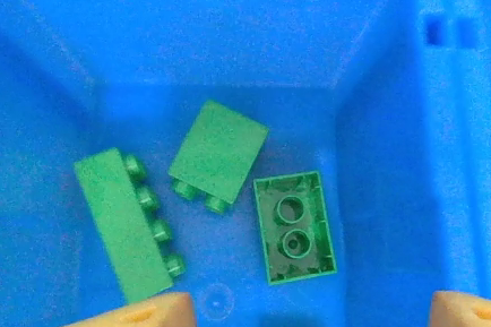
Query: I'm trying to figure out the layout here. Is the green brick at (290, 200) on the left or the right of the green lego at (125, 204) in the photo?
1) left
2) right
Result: 2
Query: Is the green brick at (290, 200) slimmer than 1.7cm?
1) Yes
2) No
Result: 2
